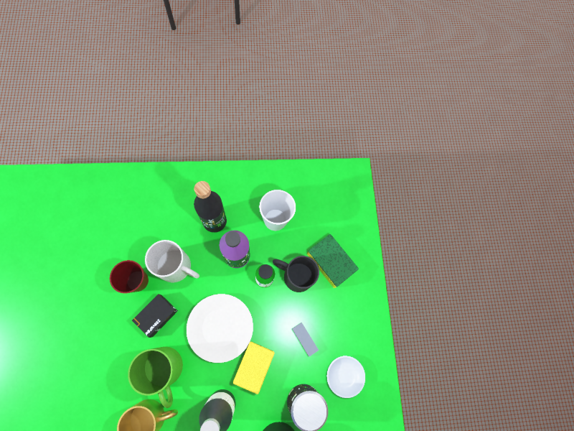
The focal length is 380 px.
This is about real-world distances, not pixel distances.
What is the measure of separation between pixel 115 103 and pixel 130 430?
1763 millimetres

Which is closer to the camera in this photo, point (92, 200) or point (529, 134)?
point (92, 200)

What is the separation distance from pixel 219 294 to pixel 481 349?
1534 millimetres

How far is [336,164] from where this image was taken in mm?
1024

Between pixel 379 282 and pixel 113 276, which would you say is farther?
pixel 379 282

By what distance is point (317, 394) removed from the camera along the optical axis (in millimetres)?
756

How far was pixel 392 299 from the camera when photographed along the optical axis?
1.880 m

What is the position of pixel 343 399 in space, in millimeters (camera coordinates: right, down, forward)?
(127, 415, 858)

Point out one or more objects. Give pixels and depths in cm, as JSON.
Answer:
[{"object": "mug", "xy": [299, 273], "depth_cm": 92.8}, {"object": "sponge", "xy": [253, 368], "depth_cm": 82.9}, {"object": "bowl", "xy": [346, 376], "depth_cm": 86.8}, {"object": "bottle", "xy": [234, 248], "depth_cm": 77.9}]

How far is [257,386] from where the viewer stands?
0.819m

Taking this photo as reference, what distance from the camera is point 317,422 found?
29.16 inches

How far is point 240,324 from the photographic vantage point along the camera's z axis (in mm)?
882

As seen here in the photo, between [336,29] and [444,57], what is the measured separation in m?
0.681

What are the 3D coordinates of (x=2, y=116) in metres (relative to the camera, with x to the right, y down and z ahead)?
(-1.495, -0.522, 1.998)

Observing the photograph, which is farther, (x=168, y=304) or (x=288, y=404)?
(x=168, y=304)

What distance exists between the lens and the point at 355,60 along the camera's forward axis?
2.271 meters

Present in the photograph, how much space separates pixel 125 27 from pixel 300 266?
2019 mm

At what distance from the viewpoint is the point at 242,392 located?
2.776 feet
